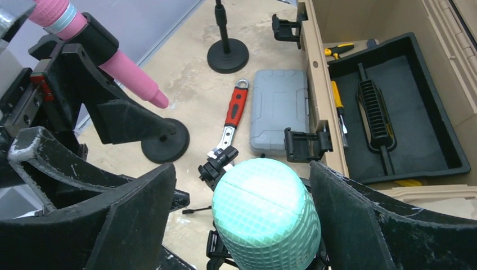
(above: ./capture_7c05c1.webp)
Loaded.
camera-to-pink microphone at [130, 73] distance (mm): 312
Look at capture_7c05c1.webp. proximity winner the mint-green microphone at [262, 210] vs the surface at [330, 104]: mint-green microphone at [262, 210]
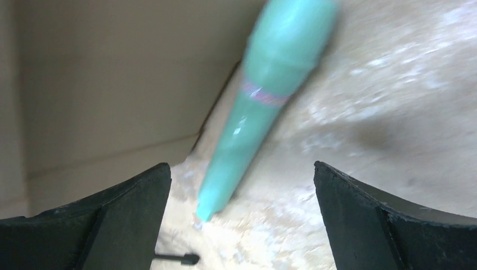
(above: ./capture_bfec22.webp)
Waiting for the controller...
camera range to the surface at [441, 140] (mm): 134
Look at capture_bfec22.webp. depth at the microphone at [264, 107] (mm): 171
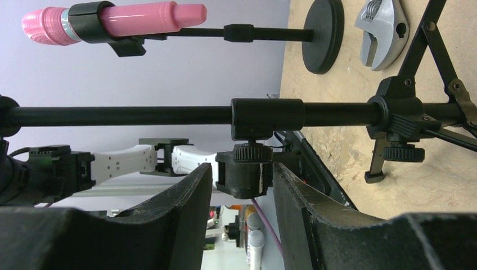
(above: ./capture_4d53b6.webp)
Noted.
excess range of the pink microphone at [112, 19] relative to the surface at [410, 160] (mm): 136
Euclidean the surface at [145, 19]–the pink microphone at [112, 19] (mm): 38
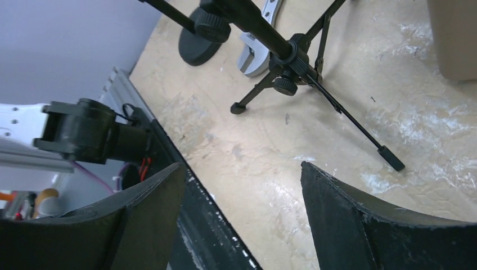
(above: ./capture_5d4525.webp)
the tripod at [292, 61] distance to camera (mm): 204
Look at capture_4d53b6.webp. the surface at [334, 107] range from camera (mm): 138
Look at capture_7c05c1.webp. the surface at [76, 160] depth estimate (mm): 139
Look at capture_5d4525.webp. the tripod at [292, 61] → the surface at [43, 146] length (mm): 330
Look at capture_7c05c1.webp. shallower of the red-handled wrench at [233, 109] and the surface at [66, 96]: surface at [66, 96]
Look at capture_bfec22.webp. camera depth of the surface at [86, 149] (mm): 157
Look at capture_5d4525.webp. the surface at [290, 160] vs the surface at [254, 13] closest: surface at [254, 13]
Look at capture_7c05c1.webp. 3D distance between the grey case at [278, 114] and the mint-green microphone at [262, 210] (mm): 416
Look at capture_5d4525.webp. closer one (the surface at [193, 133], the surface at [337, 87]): surface at [337, 87]
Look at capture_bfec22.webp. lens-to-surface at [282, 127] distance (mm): 200
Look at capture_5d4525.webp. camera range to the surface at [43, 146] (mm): 314
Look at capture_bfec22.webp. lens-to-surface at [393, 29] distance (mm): 138
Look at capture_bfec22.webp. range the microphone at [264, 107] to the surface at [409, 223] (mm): 117
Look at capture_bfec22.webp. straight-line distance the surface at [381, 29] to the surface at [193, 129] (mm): 173
